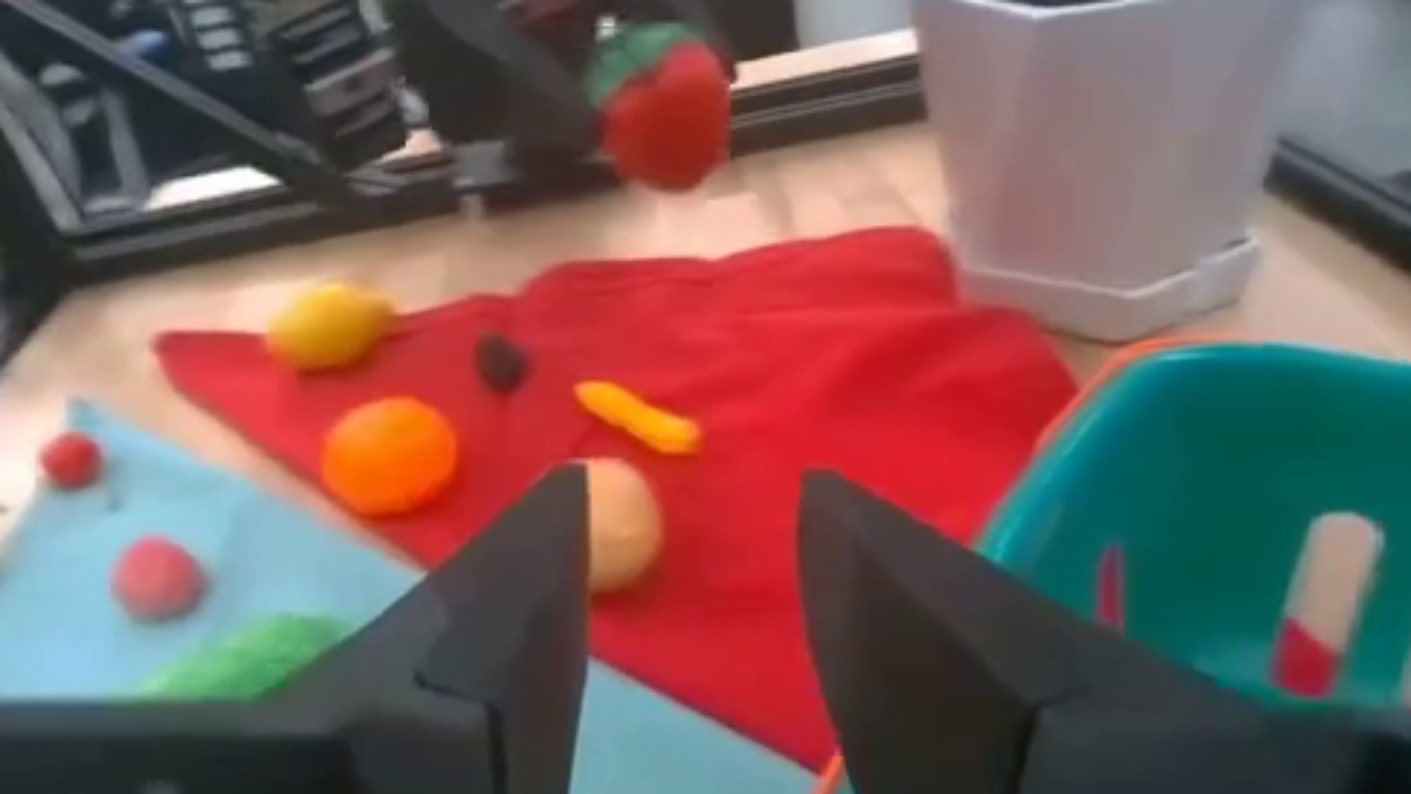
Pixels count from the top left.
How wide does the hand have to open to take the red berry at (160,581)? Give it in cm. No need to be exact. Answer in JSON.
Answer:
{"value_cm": 3}
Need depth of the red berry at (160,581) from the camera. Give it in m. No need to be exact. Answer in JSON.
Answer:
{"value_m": 0.35}
